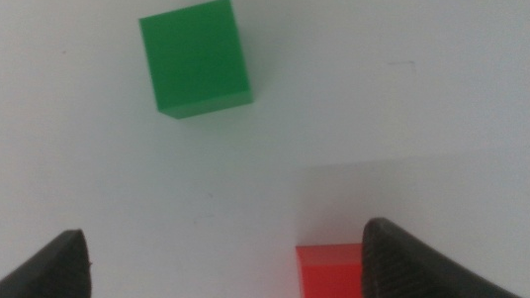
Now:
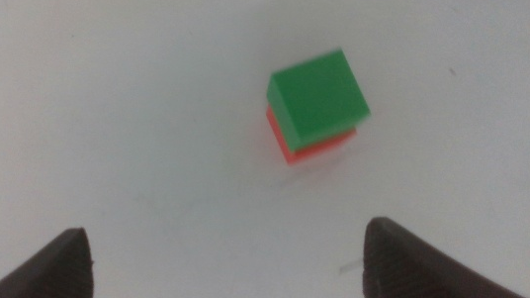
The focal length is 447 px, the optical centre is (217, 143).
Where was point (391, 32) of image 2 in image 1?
out of view
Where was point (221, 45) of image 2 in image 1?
[270, 110]
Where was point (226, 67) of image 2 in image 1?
[268, 147]
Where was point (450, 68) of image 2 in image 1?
out of view
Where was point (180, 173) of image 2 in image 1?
[165, 281]
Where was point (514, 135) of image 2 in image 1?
out of view
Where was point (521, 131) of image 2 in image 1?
out of view
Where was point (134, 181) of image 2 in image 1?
[103, 273]
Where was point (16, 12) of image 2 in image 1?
out of view
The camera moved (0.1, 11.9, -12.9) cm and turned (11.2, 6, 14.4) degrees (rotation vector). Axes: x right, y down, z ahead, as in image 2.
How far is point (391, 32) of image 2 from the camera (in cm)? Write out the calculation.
Match in image 1: out of view, so can't triangulate
Estimated depth ≈ 40.9 cm
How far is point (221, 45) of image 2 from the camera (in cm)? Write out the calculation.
Match in image 1: (270, 110)
Lens distortion: small
Corrected for the turn = (270, 110) rotated by (-11.2, -6, -14.4) degrees = (224, 191)
Shift in y = 191 - 45 = 146 px
Pixels from centre = 191 - 143 = 48 px
Depth = (focal length * move down - pixels from centre * move ahead) / shift = (447 * 11.9 - 48 * (-12.9)) / 146 = (5319.3 - (-619.2)) / 146 = 5938.5 / 146 = 40.7 cm
